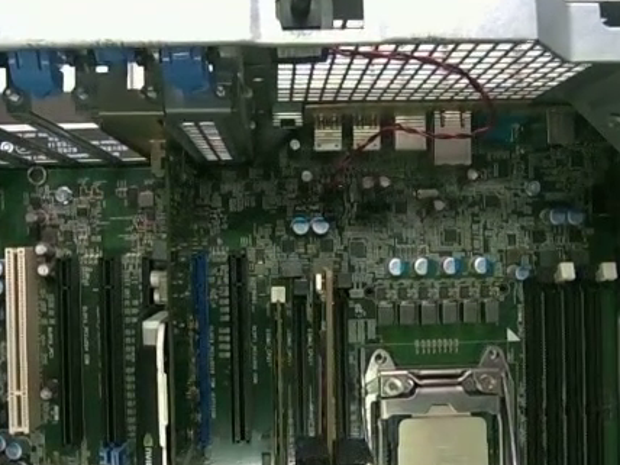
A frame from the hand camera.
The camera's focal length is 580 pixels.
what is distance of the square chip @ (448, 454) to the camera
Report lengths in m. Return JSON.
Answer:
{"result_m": 0.274}
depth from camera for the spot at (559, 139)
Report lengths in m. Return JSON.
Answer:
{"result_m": 0.262}
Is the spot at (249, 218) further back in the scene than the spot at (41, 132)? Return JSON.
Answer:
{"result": true}
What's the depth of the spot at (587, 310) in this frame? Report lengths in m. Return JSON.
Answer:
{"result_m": 0.284}
